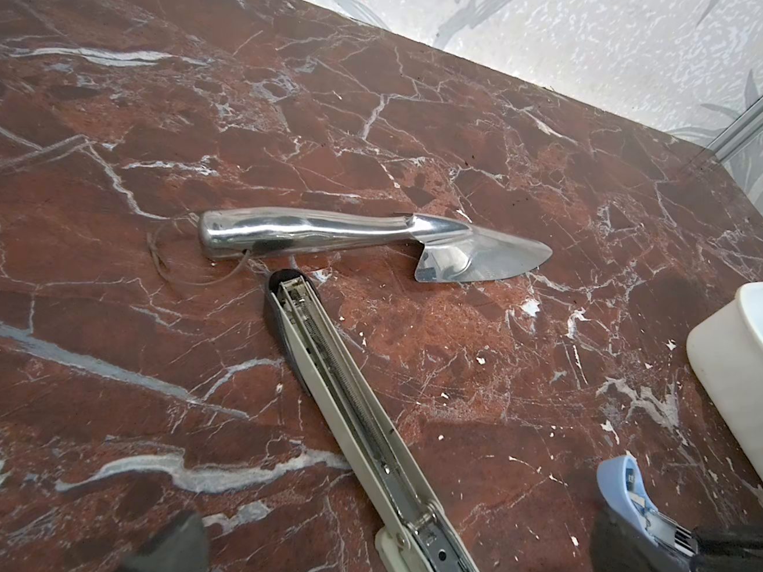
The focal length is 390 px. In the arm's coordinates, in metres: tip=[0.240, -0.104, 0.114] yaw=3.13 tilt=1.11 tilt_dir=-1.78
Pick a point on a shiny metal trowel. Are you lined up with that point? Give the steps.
Shiny metal trowel: pixel (470, 254)
Going straight down, the gripper lands at: (305, 567)
Error right in the picture ≈ 0.099 m
Error up in the picture ≈ 0.193 m
Picture right, in the arm's axes = (cos(yaw), sin(yaw)) = (cos(3.13), sin(3.13)) = (-1.000, 0.012)
Picture up, in the arm's axes = (-sin(yaw), cos(yaw)) = (-0.012, -1.000)
Move = error right × picture right + error up × picture up = 0.099 × (-1.000, 0.012) + 0.193 × (-0.012, -1.000) = (-0.101, -0.192) m
Goal = tip + move = (0.240, -0.104) + (-0.101, -0.192) = (0.139, -0.296) m
Length of the move = √((-0.101)² + (-0.192)²) = 0.217 m
Lined up (within 0.02 m)? 0.217 ≥ 0.02, so no
